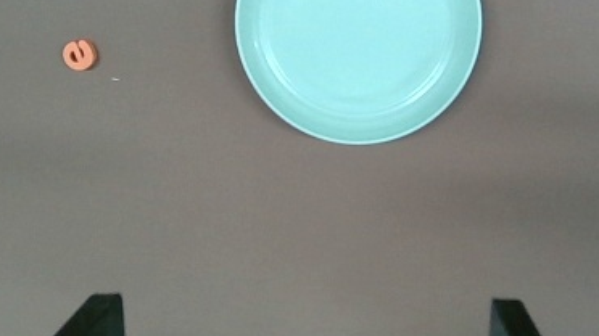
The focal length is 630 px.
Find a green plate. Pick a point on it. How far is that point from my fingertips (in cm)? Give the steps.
Where the fingertips would meet: pixel (312, 312), depth ≈ 16.4 cm
Green plate: pixel (358, 20), depth ≈ 52.1 cm
Ahead = object depth − fingertip depth = 52.1 − 16.4 = 35.7 cm
Right of the fingertips ≈ 1.5 cm
Down from the fingertips ≈ -11.5 cm
Total distance = √(ahead² + right² + down²) = √(35.7² + 1.5² + (-11.5)²) = 37.5 cm
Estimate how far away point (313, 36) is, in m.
0.52
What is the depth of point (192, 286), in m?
0.58
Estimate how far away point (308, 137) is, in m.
0.55
